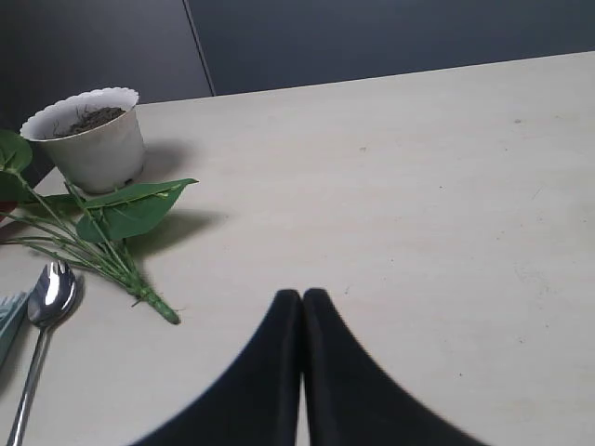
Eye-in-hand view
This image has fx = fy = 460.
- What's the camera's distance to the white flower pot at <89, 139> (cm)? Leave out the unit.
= 47.1
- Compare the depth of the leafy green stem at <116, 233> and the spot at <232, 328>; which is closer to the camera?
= spot at <232, 328>
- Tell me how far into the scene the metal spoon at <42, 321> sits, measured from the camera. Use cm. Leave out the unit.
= 36.1
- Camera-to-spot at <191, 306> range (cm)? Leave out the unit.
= 36.4
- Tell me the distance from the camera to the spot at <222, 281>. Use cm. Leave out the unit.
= 38.2
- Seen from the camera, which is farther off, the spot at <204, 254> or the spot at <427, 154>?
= spot at <427, 154>
